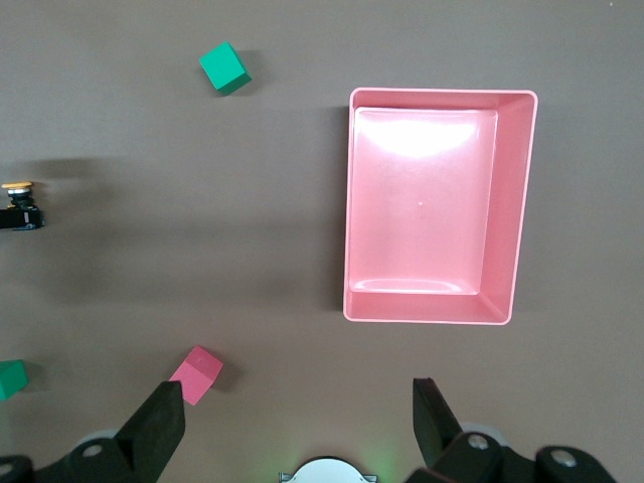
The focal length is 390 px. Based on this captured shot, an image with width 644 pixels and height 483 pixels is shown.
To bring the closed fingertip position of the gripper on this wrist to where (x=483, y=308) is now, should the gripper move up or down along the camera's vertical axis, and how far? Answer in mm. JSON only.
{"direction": "down", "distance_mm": 41}

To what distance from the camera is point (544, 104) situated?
23.04 inches

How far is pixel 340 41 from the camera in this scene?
1.897 ft

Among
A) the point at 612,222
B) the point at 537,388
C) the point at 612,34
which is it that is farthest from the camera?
the point at 537,388

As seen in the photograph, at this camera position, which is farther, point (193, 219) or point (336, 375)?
point (336, 375)

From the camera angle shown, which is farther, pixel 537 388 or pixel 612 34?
pixel 537 388

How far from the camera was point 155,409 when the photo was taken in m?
0.125

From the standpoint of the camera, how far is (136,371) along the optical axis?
2.322ft

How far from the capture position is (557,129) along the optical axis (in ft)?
1.942

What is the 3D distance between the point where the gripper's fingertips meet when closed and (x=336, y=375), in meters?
0.561

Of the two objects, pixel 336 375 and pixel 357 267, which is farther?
pixel 336 375

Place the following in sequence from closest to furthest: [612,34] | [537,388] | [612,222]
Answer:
1. [612,34]
2. [612,222]
3. [537,388]

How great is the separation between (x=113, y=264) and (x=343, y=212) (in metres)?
0.405

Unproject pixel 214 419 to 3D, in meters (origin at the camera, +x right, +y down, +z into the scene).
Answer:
(-0.205, 0.329, 0.723)

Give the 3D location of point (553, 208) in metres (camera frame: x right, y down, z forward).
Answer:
(0.367, -0.055, 0.618)

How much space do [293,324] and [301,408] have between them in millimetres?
165

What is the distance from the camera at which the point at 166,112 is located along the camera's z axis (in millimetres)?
609

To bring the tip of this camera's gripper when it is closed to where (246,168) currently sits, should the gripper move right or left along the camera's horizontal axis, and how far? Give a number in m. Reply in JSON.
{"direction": "left", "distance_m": 0.115}

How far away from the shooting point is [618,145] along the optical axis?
593mm

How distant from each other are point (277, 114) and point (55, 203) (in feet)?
1.319

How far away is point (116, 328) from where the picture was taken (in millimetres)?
691

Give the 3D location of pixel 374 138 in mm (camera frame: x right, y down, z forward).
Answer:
(78, -163, 606)

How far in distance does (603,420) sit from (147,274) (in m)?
0.848

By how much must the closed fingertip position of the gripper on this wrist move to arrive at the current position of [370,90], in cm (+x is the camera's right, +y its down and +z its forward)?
(7.0, -25.6, 33.4)

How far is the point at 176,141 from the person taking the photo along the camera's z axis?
618 mm

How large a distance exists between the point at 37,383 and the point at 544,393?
0.929 meters

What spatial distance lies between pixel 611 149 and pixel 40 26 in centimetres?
89.4
